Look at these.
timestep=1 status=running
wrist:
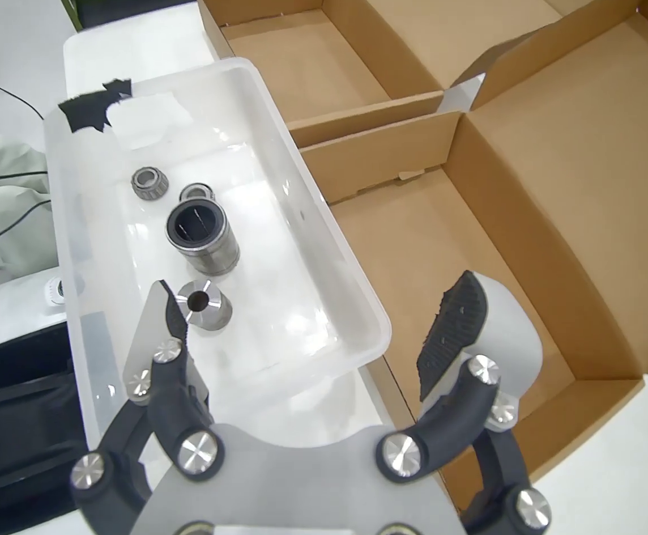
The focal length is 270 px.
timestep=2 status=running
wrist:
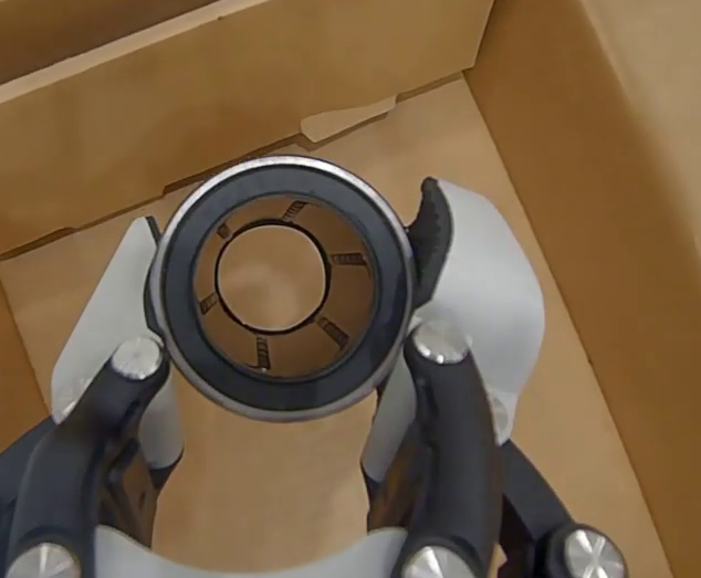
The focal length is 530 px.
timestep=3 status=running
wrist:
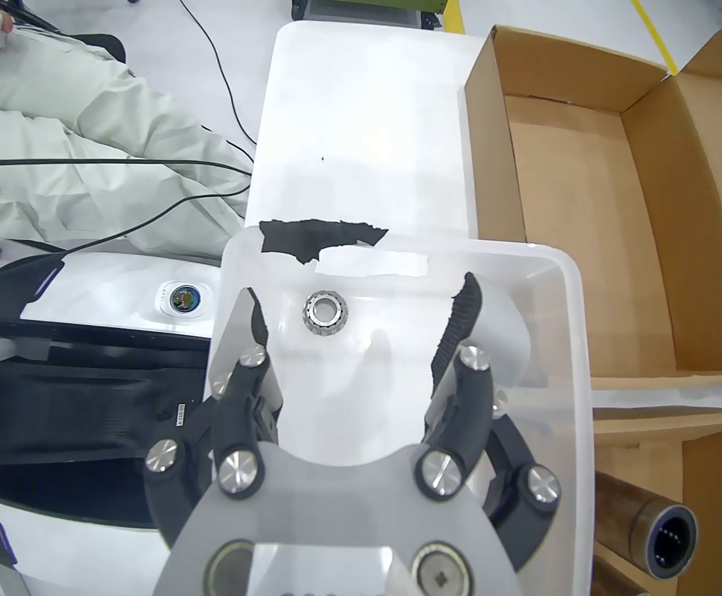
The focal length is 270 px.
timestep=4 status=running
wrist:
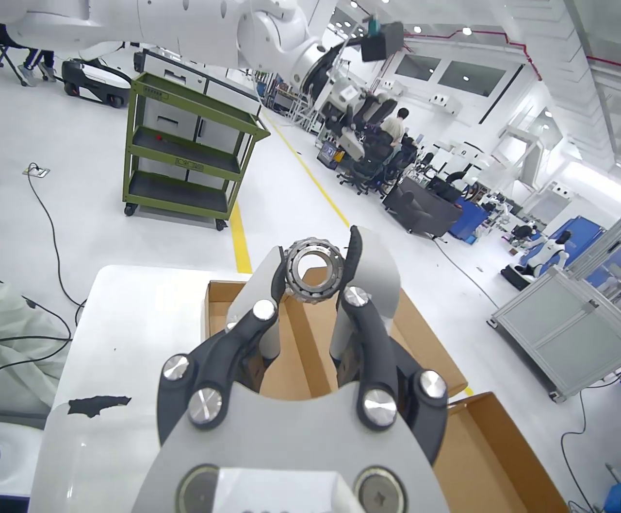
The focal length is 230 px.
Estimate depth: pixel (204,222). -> 1722 millimeters.
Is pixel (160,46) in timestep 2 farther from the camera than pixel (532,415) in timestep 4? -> No.
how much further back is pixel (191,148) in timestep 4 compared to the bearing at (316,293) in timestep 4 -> 1375 millimeters.
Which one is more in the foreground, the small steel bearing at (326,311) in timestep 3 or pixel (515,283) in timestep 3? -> Pixel (515,283) in timestep 3.
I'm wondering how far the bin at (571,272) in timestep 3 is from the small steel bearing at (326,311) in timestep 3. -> 166 millimeters.
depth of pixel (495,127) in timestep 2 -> 207 millimeters.
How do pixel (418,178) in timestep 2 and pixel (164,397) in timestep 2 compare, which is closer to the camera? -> Pixel (164,397) in timestep 2.
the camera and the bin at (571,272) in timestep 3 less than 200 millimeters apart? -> Yes.
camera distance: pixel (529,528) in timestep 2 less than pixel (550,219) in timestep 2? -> Yes.
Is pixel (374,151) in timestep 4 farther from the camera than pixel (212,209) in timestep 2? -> Yes.
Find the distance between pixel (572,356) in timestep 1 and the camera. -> 273 millimeters.
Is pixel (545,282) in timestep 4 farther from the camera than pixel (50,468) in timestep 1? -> Yes.
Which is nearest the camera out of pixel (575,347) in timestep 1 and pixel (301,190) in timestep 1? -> Pixel (301,190) in timestep 1.
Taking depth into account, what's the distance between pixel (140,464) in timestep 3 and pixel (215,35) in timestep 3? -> 1546 millimeters.
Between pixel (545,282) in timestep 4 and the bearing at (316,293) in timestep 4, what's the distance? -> 3197 millimeters.
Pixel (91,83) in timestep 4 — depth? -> 2279 millimeters.
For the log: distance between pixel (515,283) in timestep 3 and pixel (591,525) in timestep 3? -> 136 millimeters.
